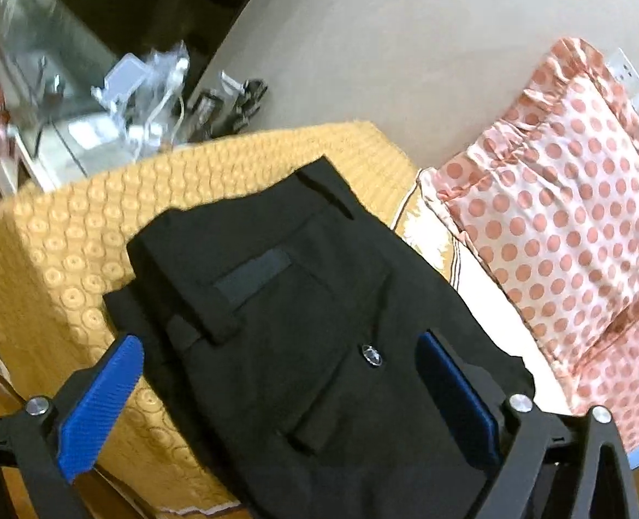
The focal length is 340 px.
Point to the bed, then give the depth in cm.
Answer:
[63, 240], 11.7 cm

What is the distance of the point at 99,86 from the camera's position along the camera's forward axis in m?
0.447

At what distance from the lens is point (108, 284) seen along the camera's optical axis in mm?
123

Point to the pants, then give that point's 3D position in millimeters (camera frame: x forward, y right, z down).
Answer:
[310, 350], at (145, -3, 40)

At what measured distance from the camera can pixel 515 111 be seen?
19.43 inches

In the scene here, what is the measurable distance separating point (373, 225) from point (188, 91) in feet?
1.671

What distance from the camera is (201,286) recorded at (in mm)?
116

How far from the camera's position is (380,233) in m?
0.250

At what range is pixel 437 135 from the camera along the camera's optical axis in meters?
0.593

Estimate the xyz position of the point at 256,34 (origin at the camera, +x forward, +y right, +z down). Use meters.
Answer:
(0.624, -0.128, -0.505)

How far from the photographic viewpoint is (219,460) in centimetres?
10.5

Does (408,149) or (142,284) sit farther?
(408,149)

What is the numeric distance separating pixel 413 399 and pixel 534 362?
1.317 feet

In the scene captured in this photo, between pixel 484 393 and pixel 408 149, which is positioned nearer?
pixel 484 393

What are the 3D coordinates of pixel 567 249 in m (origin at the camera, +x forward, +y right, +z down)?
(0.448, 0.414, -0.011)

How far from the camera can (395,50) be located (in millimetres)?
549

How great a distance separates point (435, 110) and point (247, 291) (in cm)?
58.6

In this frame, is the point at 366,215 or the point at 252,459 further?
the point at 366,215

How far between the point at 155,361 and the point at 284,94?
0.685 meters
